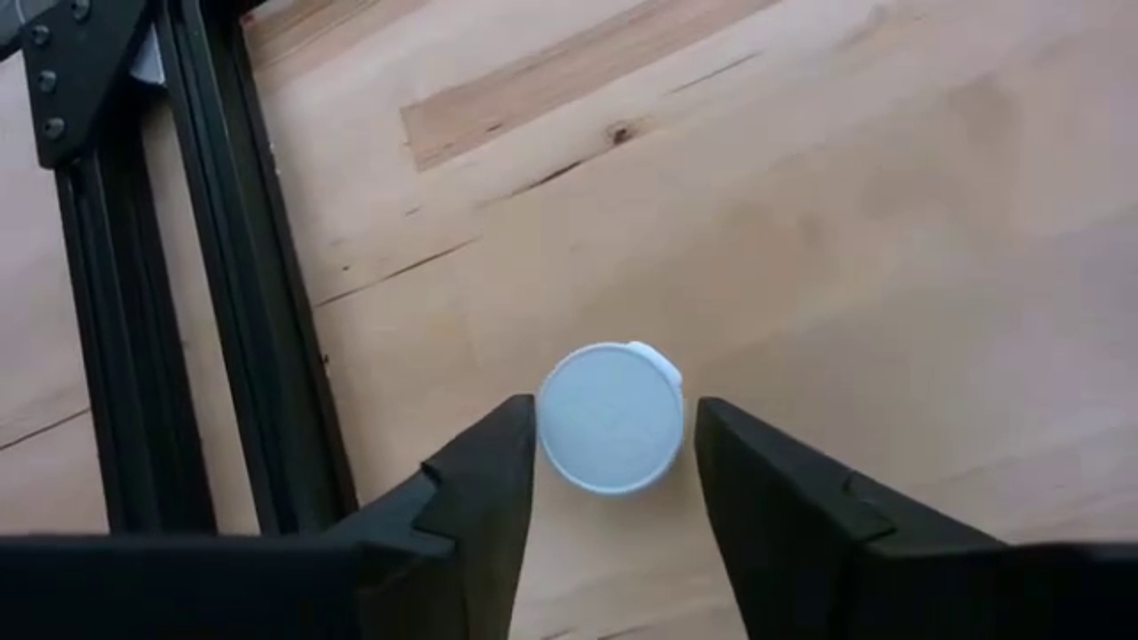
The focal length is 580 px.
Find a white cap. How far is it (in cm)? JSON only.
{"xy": [610, 418], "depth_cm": 10.3}
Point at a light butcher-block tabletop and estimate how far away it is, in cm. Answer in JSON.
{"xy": [854, 212], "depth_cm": 15.5}
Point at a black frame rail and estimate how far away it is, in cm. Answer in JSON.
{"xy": [267, 267], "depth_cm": 18.3}
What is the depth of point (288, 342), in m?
0.18
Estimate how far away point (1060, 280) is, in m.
0.14
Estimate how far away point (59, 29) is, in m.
0.21
